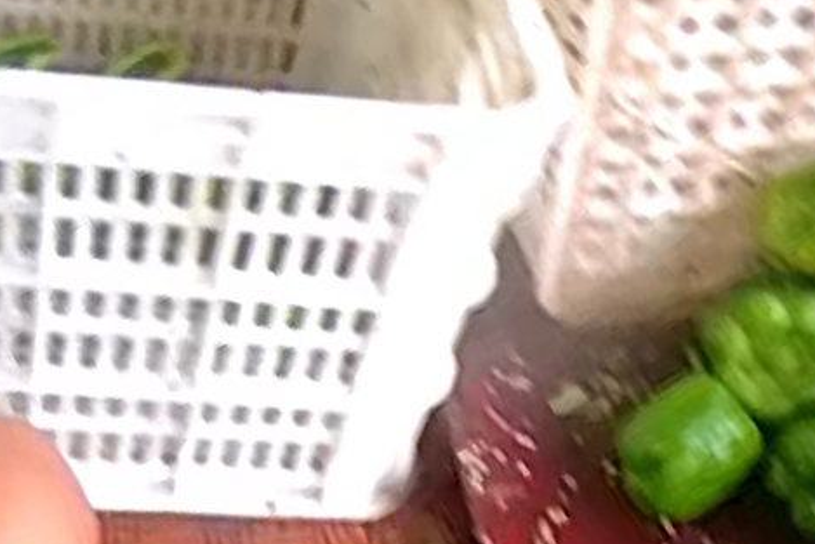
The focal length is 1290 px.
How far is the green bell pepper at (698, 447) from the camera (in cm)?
65.3
